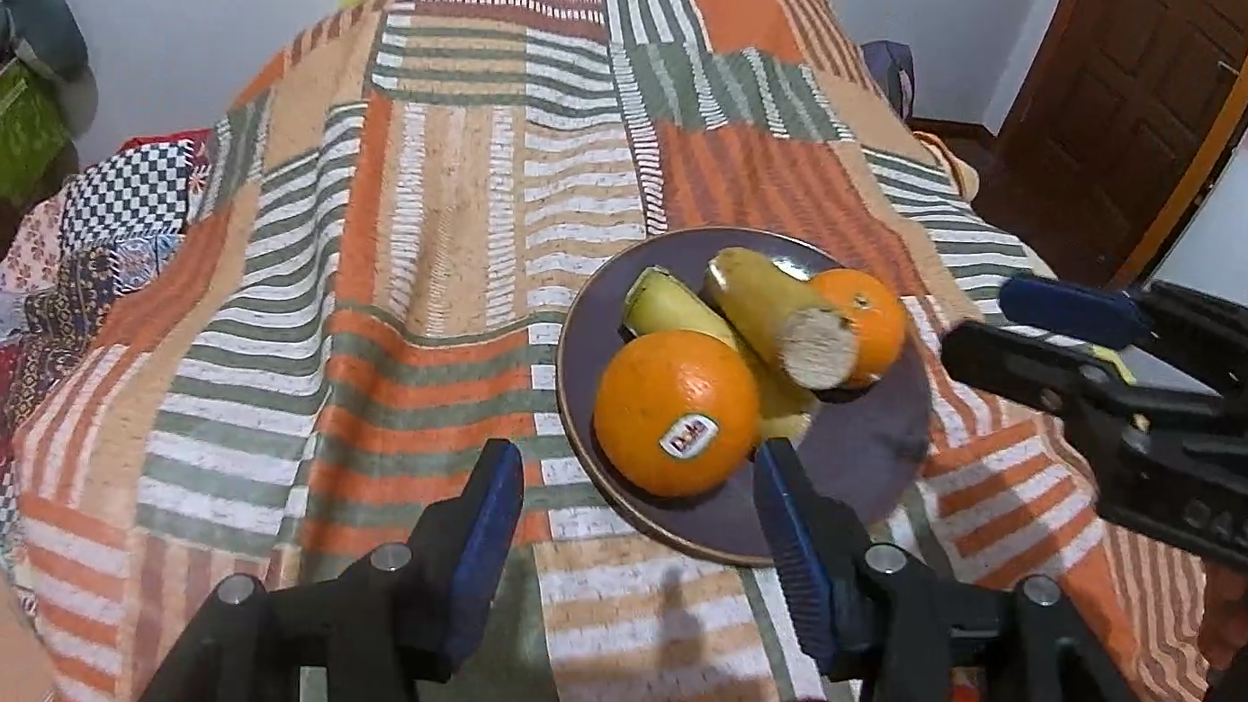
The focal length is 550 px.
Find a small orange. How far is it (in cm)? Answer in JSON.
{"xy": [677, 402], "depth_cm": 19.7}
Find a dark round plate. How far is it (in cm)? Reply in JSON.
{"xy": [862, 451], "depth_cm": 25.2}
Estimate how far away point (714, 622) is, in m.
0.196
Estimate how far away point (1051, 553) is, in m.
0.217
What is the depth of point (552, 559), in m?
0.204
